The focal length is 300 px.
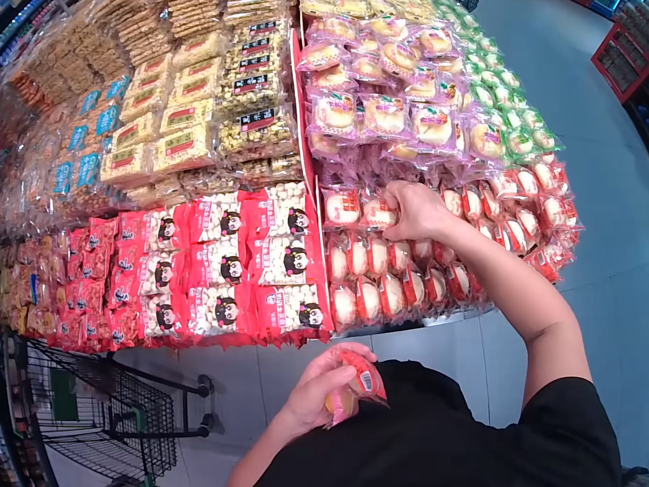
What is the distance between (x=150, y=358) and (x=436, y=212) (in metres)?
1.752

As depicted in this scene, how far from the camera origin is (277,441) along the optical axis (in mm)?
336

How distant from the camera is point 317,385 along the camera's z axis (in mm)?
324

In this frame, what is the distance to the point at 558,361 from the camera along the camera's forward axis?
241 millimetres

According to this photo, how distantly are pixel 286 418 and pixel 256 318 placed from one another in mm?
161

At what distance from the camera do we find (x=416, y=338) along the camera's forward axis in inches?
59.99

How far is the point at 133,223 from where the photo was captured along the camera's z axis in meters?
0.489

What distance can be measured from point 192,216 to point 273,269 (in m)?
0.185

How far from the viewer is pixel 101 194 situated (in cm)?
40.3

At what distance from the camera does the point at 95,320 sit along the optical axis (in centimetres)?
43.2

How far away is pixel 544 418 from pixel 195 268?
505mm

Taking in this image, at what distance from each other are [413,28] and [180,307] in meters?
0.613

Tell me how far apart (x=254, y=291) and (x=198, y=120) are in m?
0.273

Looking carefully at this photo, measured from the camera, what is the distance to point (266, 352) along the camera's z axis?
4.846ft

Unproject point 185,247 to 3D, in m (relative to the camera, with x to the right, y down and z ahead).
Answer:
(-0.227, 0.007, 0.442)

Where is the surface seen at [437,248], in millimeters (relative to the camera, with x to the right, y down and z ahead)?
(203, 9, 507)

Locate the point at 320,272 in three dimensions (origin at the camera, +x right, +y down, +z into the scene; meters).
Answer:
(-0.006, 0.041, 0.426)

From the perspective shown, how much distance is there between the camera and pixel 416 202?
41.6 centimetres
